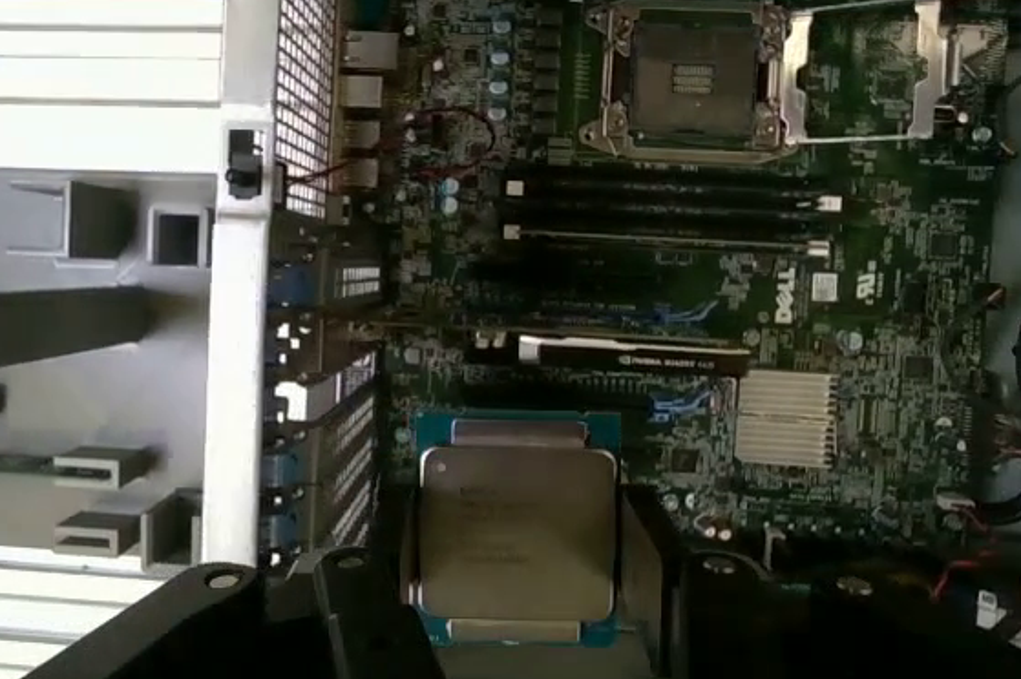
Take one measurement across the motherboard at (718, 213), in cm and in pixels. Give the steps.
Physical span ≈ 30.0 cm
Opposite edges: (356, 207), (990, 219)
Span in the image = √((990 - 356)² + (219 - 207)²) = 634 px
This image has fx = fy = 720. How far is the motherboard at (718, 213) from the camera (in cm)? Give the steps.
Distance = focal length × physical span / span in the image = 720 × 30.0 / 634 = 34.1 cm
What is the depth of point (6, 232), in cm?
38.8
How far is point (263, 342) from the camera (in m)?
0.21
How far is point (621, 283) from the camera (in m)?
0.35
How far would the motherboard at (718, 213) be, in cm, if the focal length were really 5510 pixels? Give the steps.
Distance = focal length × physical span / span in the image = 5510 × 30.0 / 634 = 260.7 cm
